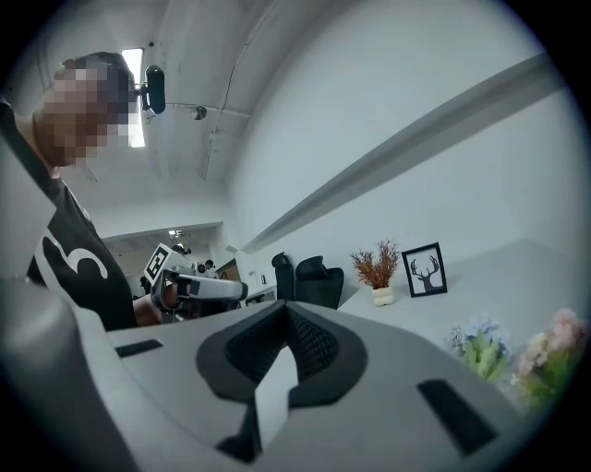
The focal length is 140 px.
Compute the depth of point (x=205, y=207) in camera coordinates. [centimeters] 248.1 centimeters.
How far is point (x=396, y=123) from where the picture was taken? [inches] 19.1 inches.
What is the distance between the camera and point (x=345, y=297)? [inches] 42.0 inches.
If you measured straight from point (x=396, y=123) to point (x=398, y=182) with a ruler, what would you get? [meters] 0.327 meters.
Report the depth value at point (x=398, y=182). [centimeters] 66.6 centimeters.
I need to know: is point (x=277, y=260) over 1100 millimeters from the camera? Yes.
